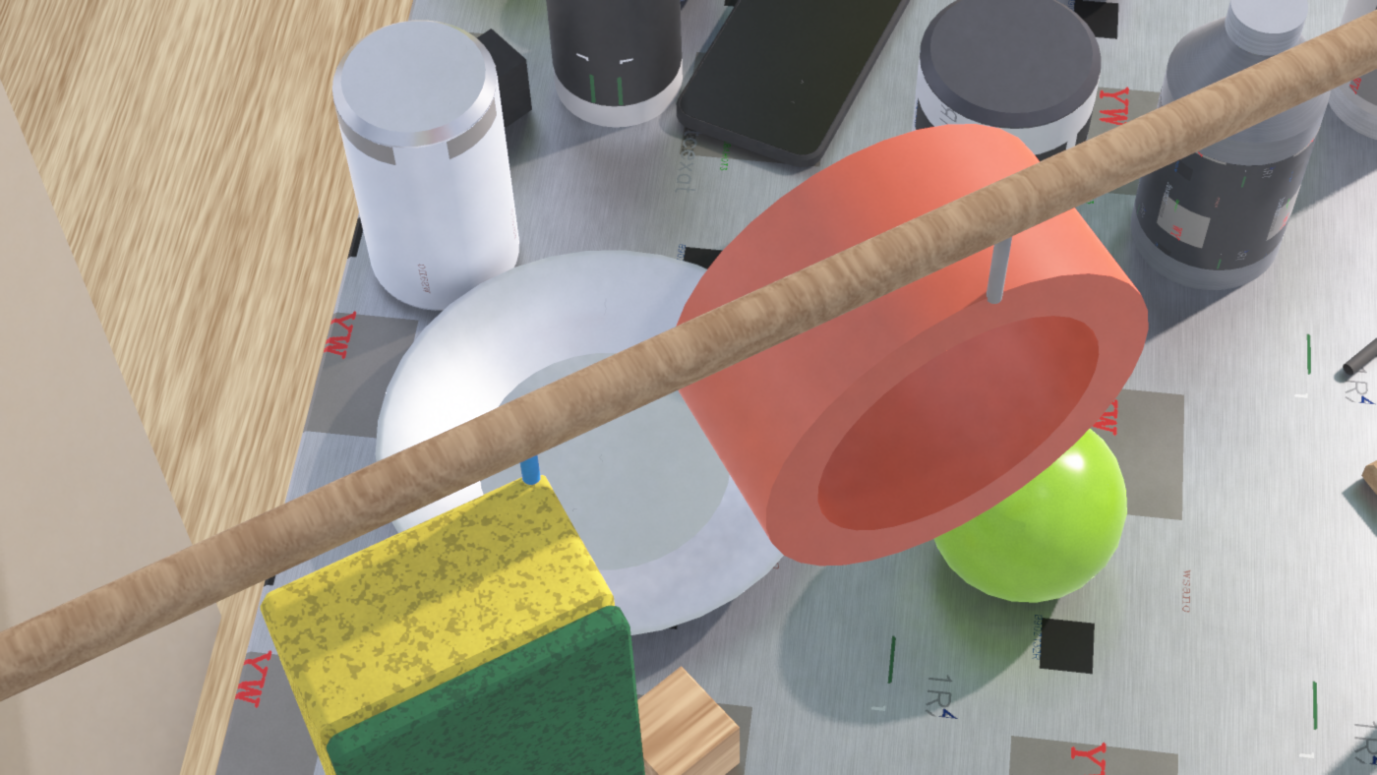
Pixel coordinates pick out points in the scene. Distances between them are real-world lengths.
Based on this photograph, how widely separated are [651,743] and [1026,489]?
0.561 ft

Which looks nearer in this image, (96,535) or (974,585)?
(974,585)

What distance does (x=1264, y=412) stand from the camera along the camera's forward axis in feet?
3.212

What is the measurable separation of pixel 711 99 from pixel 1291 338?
0.281 meters

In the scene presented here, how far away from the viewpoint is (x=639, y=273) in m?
0.999

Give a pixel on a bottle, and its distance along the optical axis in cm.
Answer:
[1237,178], 94.7 cm

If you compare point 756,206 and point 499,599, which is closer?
point 499,599

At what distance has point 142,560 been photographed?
171.5cm

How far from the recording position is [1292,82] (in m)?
0.484

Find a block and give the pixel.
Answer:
(686,730)

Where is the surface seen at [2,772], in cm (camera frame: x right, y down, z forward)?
(-43.6, 24.5, 147.4)

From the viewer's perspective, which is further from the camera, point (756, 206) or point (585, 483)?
point (756, 206)

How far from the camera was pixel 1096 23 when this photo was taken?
1.097 metres

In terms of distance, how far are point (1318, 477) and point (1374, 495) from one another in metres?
0.023

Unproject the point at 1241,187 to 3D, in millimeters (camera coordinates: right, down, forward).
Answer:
(227, -82, 951)

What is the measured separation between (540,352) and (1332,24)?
1.350 feet

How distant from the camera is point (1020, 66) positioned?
3.087 feet

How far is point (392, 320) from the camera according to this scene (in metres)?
1.013

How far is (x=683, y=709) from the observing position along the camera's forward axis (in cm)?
87.3
